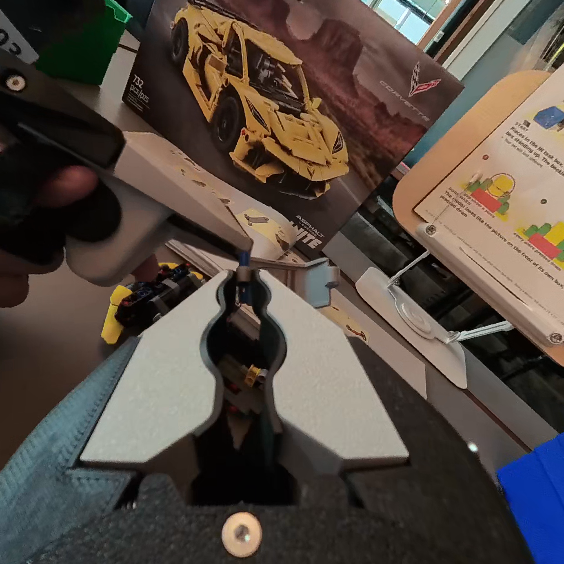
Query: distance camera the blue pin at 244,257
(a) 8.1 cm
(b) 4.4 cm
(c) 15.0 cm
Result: c
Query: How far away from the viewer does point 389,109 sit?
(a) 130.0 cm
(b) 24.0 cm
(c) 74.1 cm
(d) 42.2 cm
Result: d
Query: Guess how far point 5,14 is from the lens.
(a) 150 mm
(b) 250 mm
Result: a
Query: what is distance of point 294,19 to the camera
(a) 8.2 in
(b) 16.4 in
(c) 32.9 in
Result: b
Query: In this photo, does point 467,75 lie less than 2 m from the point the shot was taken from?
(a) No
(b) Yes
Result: a
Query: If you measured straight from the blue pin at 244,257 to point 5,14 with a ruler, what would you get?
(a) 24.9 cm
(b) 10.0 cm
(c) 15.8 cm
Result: c
